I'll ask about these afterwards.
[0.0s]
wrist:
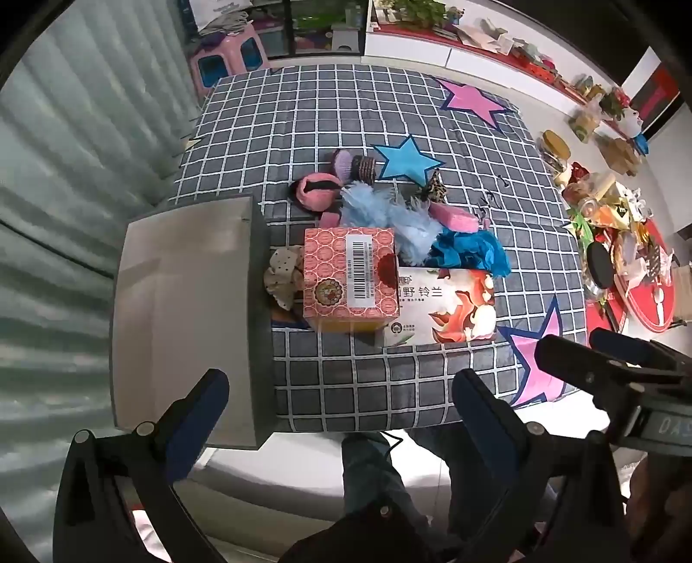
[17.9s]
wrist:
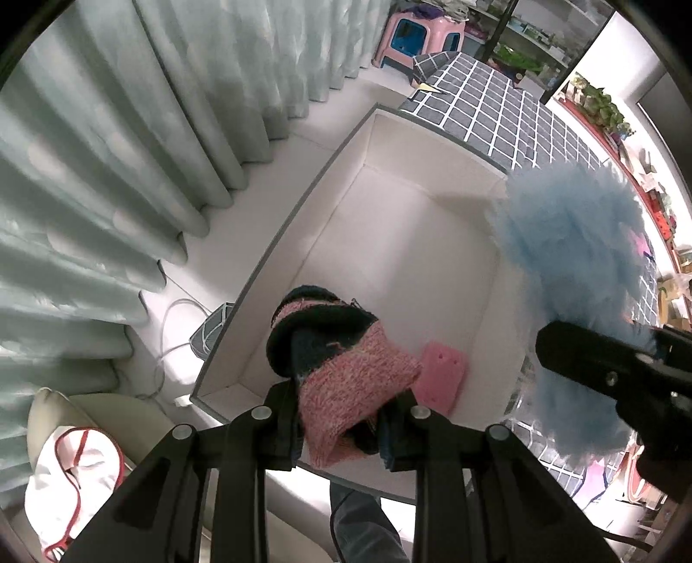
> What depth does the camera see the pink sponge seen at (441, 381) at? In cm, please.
Approximately 22.0 cm.
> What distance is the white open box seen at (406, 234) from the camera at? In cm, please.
Approximately 26.5 cm.
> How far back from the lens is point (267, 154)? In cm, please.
Approximately 82.5 cm.
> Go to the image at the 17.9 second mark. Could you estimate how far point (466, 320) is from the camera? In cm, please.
Approximately 25.2 cm.
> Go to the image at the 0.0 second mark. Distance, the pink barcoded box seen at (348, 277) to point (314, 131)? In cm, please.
Approximately 35.5 cm.
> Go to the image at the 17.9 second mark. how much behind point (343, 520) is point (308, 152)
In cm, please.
Approximately 50.4 cm.
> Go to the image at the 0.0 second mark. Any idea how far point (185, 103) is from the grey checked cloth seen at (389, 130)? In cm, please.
Approximately 122.8 cm.
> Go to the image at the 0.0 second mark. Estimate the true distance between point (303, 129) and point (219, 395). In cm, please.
Approximately 47.0 cm.
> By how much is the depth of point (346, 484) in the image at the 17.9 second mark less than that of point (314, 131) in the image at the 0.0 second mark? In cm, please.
28.4 cm.
